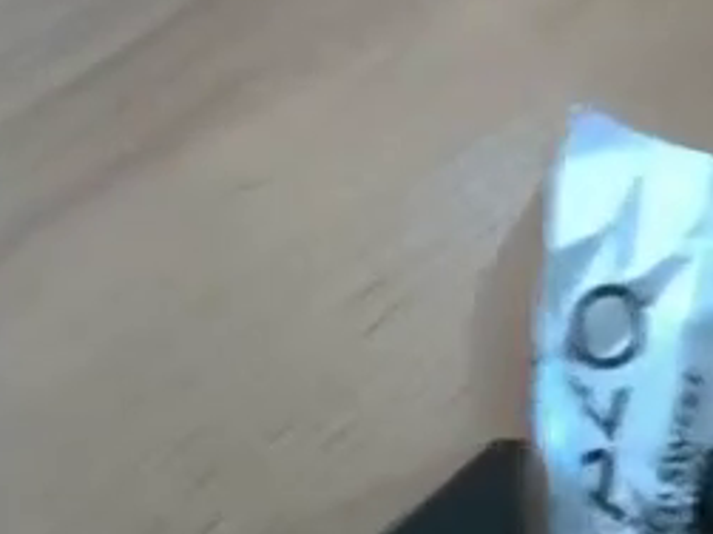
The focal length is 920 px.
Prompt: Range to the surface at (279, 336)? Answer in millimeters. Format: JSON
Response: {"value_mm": 98}

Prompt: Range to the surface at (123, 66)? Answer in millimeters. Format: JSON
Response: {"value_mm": 101}

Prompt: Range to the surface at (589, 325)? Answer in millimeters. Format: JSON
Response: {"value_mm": 101}

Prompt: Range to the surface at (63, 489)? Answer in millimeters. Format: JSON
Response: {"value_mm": 92}

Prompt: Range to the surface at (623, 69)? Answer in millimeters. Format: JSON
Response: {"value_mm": 112}

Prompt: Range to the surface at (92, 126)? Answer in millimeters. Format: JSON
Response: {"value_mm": 100}

